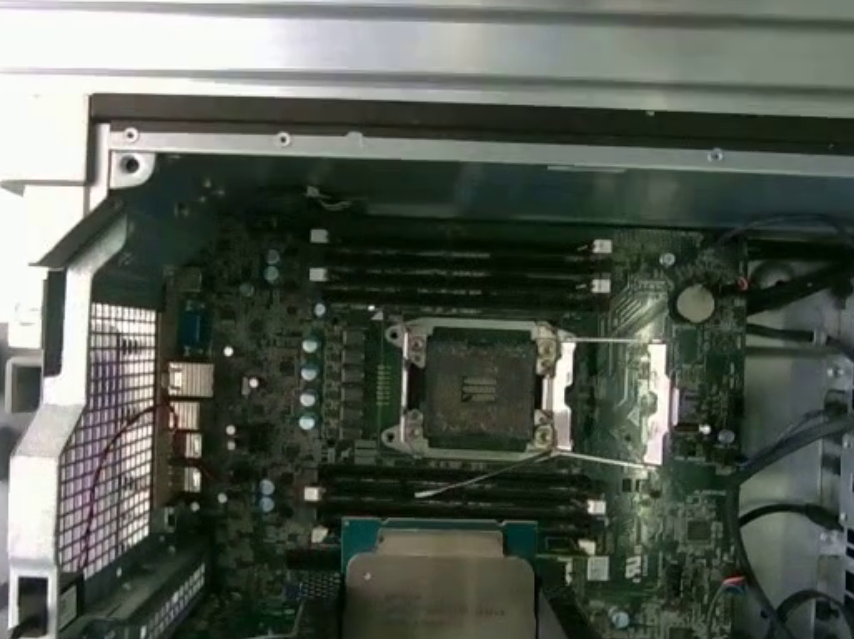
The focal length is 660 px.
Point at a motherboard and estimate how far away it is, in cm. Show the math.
Position in the image: (470, 370)
Edges: (176, 419), (738, 449)
Size in the image = √((738 − 176)² + (449 − 419)²) = 563 px
Actual size ≈ 29.7 cm
Distance = focal length × actual size ÷ size in the image = 660 × 29.7 ÷ 563 = 34.8 cm
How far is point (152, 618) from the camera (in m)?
0.277
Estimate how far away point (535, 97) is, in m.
0.380
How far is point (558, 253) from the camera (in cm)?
35.3
